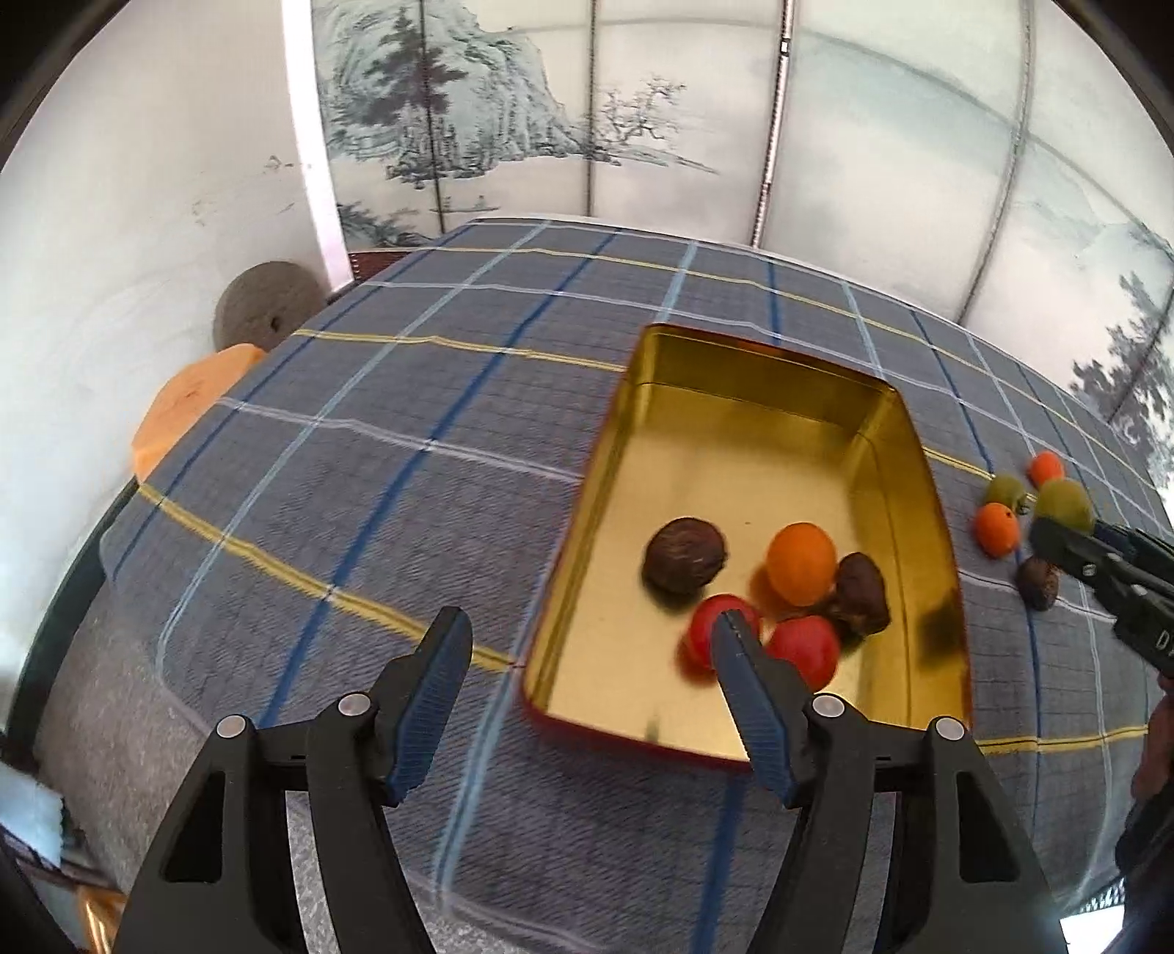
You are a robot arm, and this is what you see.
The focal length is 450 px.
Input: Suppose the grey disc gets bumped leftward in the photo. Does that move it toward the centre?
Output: no
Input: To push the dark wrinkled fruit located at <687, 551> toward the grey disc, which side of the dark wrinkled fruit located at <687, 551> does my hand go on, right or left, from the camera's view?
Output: right
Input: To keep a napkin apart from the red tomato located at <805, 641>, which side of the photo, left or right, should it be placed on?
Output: left
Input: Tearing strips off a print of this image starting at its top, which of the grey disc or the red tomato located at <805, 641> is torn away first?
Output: the grey disc
